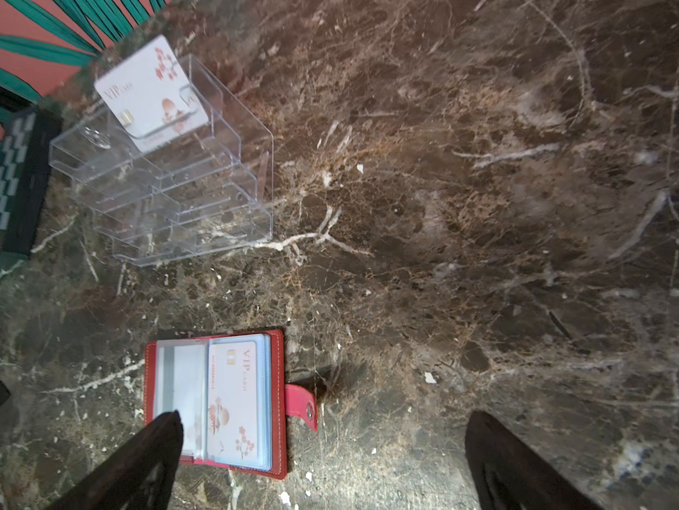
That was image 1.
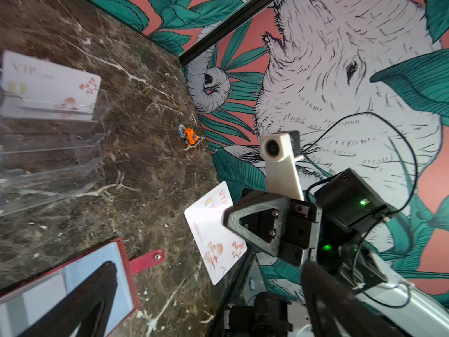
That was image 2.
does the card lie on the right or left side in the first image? left
